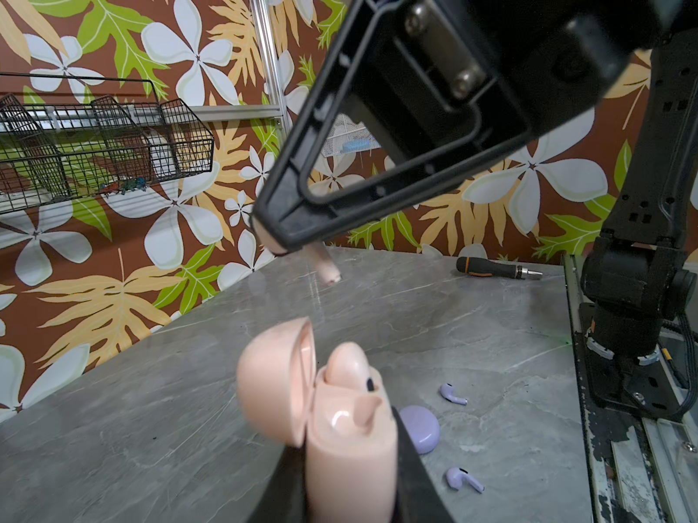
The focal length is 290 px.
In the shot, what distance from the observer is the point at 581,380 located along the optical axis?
36.2 centimetres

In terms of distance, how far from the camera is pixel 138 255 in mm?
603

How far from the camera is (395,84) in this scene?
0.092 meters

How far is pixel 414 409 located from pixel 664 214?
0.316 m

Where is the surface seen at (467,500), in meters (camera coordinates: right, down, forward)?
(0.107, 0.203, 0.269)

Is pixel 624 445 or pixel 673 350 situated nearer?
pixel 624 445

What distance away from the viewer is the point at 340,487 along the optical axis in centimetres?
5.8

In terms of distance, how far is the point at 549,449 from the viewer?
0.977 feet

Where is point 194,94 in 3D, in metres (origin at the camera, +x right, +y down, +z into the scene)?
(-0.356, -0.361, 0.670)

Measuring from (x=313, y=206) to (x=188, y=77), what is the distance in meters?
0.771

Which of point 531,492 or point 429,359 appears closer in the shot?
point 531,492

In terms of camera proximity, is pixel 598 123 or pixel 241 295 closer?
pixel 598 123

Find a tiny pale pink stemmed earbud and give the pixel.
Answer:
[325,267]

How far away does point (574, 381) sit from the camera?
0.364 m

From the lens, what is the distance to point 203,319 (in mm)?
624

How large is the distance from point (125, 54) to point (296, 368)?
2.445 feet

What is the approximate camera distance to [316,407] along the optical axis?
7.0 cm

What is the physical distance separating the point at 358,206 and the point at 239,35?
35.67 inches
